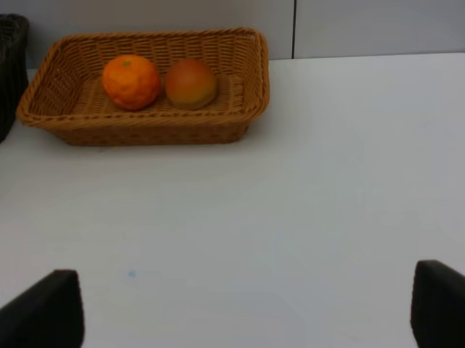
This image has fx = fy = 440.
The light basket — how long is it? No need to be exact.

0.30 m

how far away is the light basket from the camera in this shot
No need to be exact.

0.53 m

